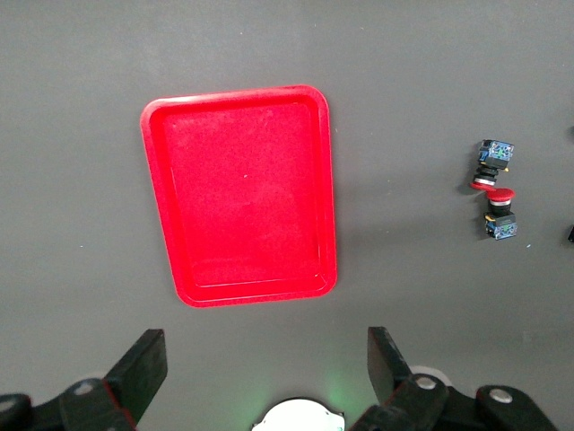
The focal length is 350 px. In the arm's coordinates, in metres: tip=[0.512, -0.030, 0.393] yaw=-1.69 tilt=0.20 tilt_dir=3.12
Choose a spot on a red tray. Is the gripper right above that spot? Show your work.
Red tray: at (239, 159)
Spot straight below the gripper: (277, 186)
Gap right in the picture ≈ -0.057 m
Gap up in the picture ≈ 0.044 m
Picture right, in the arm's axes = (cos(yaw), sin(yaw)) = (cos(-1.69), sin(-1.69)) = (-0.119, -0.993)
Picture up, in the arm's axes = (-sin(yaw), cos(yaw)) = (0.993, -0.119)
Move = gap right · picture right + gap up · picture up = -0.057 · (-0.119, -0.993) + 0.044 · (0.993, -0.119) = (0.050, 0.051) m
New position = tip + move = (0.512, -0.030) + (0.050, 0.051) = (0.562, 0.021) m
Distance to move = √(0.050² + 0.051²) = 0.071 m
Lined up (within 0.02 m)? 0.071 ≥ 0.02, so no
